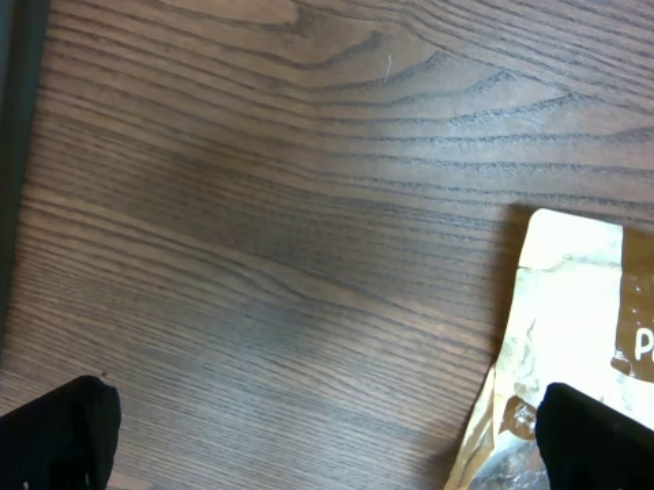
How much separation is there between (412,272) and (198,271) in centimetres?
11.4

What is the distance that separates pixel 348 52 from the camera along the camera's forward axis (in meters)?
0.208

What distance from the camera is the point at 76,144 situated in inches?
8.88

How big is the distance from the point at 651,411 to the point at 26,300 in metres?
0.323

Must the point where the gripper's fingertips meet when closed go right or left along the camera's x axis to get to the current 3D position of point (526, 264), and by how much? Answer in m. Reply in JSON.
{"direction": "right", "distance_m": 0.091}

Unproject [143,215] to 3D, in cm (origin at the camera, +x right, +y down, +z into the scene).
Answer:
(-9.7, -1.5, 23.2)

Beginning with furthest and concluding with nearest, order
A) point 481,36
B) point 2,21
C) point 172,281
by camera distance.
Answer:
1. point 172,281
2. point 481,36
3. point 2,21

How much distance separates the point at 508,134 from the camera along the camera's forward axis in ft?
0.697

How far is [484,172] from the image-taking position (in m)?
0.217

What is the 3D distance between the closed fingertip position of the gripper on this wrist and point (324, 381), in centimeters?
15.9

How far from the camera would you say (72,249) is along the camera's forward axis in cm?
23.9

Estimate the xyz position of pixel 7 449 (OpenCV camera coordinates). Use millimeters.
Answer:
(-48, 31, 66)

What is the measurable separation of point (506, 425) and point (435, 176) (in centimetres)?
13.5

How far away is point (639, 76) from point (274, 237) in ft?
0.620

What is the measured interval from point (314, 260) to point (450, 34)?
12.7 centimetres

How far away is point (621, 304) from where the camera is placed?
19.3cm

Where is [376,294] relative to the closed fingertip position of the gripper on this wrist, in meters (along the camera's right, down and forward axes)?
(0.028, -0.008, 0.140)

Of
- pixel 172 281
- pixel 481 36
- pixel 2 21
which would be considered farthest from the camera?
pixel 172 281

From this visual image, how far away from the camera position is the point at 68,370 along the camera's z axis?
257 mm

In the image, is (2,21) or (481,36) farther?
(481,36)

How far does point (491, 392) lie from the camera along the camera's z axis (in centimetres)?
23.9

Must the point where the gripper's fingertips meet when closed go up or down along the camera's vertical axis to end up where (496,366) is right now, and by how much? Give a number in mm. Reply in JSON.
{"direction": "down", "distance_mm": 31}

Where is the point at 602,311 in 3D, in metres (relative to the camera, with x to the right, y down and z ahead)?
(0.121, 0.029, 0.192)

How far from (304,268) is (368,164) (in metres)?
0.063

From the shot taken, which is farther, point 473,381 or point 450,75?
point 473,381

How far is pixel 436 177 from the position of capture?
8.63 inches
